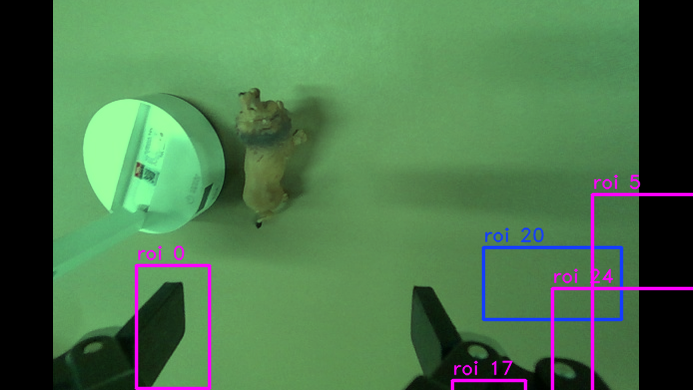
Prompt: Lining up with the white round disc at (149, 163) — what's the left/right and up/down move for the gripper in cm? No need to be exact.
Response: left 14, then up 5

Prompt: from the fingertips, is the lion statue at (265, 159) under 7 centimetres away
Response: no

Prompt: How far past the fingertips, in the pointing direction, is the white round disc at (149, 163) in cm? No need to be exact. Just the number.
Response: 17

